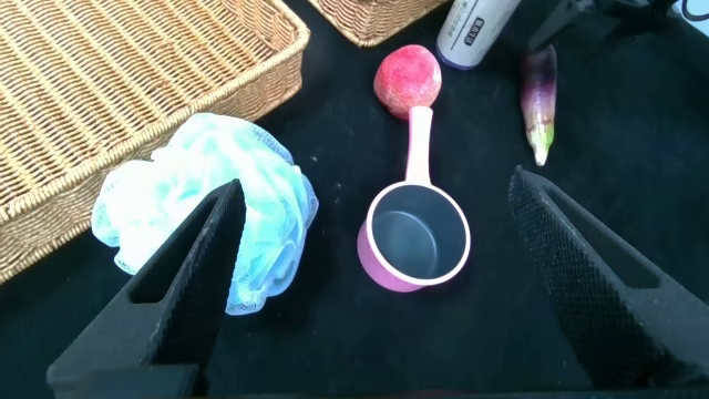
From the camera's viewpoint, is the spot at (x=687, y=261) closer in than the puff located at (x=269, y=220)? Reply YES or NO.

NO.

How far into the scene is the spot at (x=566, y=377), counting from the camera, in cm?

Around 31.8 cm.

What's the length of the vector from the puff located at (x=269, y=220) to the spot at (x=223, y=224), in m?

Around 0.122 m.

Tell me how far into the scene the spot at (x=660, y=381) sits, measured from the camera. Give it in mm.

Around 66 mm.

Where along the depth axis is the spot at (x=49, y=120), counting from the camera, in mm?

Around 312 mm.

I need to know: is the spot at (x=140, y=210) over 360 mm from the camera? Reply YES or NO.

NO.

